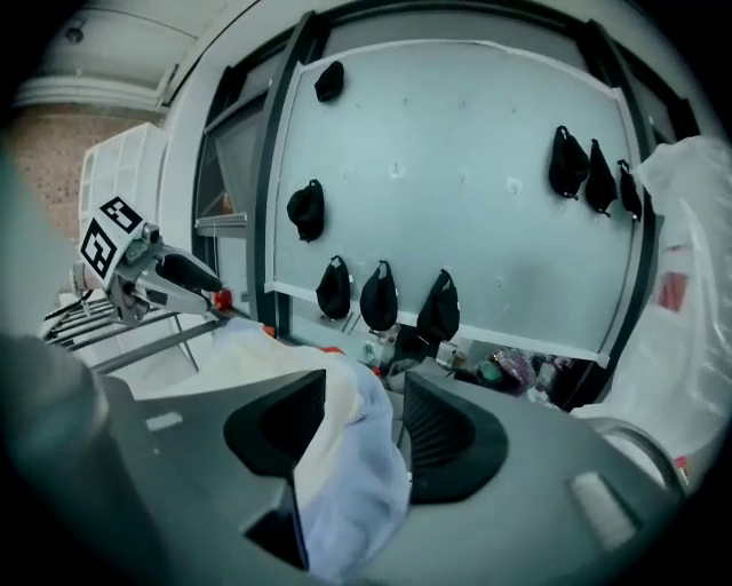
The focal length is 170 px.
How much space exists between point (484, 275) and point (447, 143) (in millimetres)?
449

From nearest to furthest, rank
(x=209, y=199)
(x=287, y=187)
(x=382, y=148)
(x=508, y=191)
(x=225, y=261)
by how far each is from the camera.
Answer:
(x=508, y=191)
(x=382, y=148)
(x=287, y=187)
(x=209, y=199)
(x=225, y=261)

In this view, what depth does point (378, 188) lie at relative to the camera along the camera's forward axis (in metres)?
0.56

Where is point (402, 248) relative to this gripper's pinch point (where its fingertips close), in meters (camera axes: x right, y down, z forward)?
(0.140, -0.180, 0.473)

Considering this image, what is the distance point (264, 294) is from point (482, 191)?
1017 mm

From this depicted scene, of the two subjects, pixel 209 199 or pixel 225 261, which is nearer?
pixel 209 199

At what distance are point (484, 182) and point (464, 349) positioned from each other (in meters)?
0.81

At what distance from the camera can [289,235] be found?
0.76 metres

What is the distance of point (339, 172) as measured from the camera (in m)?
0.60

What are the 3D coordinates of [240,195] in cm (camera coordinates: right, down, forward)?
(-97.1, -72.1, 111.7)

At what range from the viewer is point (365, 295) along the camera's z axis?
617 mm

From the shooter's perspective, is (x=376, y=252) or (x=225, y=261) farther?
(x=225, y=261)

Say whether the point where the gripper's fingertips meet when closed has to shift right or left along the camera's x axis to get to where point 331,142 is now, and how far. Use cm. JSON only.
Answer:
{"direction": "left", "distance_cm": 12.4}

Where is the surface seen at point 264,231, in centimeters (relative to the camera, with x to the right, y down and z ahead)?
(-46.9, -25.9, 74.4)

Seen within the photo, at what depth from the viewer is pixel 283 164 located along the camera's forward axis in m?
0.69

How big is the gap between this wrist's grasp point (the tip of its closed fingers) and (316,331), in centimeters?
92.4

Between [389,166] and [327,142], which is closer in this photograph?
[389,166]

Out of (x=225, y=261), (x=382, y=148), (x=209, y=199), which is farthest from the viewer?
(x=225, y=261)

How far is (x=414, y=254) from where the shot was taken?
568 mm

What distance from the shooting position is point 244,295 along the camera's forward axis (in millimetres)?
1245

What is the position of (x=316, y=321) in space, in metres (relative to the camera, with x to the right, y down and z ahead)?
(-0.265, 0.198, 0.950)

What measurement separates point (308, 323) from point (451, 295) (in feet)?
2.55

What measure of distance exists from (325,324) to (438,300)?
62.8 cm

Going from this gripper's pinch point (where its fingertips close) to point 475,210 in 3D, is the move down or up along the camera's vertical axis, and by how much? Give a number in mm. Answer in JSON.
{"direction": "up", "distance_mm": 290}

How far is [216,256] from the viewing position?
1244 mm

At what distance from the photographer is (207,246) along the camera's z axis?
1.15 metres

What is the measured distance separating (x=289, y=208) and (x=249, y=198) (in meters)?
0.28
